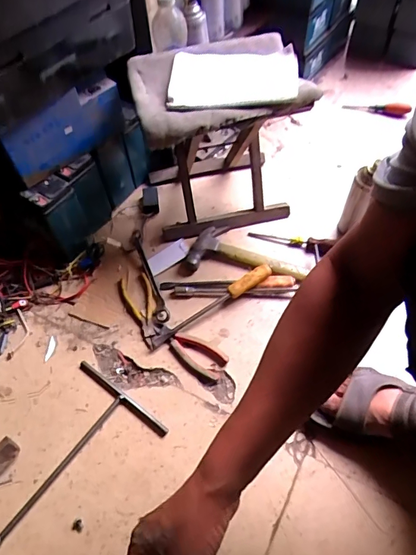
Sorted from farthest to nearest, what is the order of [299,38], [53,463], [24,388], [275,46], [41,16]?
[299,38] > [275,46] > [24,388] > [53,463] > [41,16]

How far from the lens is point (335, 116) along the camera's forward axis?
46.33 inches

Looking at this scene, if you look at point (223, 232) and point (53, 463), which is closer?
point (53, 463)

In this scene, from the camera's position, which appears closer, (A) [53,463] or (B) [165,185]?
(A) [53,463]

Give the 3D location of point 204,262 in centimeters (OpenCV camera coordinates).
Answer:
(-0.7, -2.9, 84.9)

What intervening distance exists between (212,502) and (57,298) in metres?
0.560

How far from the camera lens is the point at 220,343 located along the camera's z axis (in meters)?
0.761

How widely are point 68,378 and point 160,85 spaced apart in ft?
1.793

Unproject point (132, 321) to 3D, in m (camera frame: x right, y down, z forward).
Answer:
(-0.141, 0.083, 0.787)

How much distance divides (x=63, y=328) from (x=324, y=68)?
112.6 cm

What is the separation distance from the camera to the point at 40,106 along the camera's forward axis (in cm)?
69.8

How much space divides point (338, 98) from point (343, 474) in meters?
1.035

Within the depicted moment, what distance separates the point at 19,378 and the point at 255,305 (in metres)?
0.446

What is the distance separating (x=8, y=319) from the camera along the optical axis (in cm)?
78.8

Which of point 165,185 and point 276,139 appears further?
point 276,139

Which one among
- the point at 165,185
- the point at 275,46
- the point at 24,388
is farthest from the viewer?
the point at 165,185

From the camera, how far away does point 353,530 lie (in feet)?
1.954

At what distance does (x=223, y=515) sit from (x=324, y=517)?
0.965 feet

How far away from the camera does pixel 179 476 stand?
63.6 cm

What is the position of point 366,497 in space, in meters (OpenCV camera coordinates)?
(0.237, 0.328, 0.624)

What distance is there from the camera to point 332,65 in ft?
4.402

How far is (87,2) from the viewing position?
68.6cm

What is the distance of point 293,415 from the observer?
412mm
